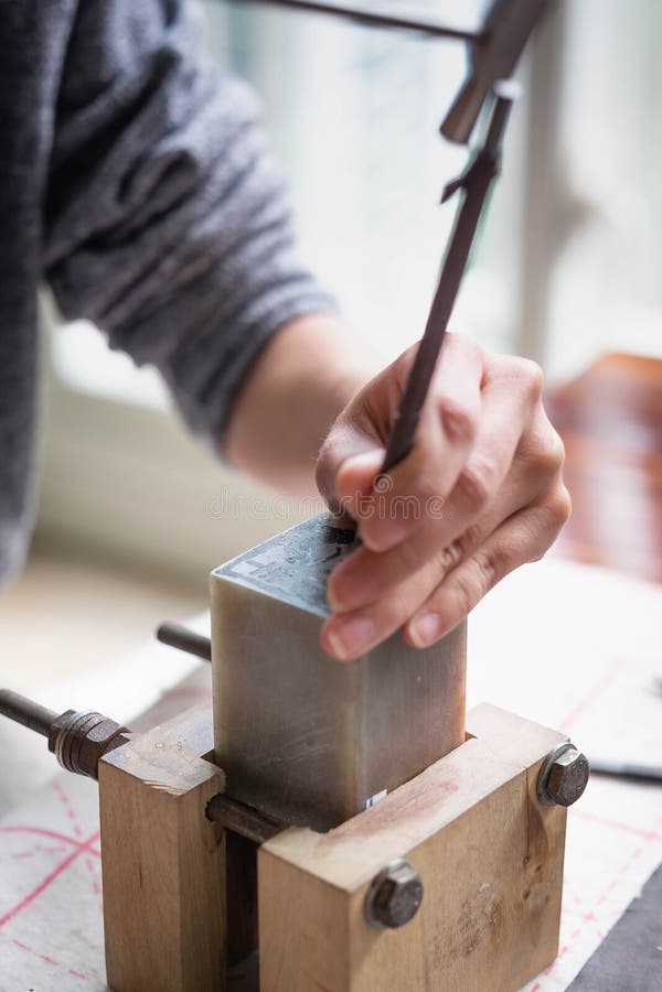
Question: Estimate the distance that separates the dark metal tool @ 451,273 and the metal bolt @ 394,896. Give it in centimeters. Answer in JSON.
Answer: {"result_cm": 17}

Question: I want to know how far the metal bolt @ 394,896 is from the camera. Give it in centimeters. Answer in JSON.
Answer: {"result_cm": 52}

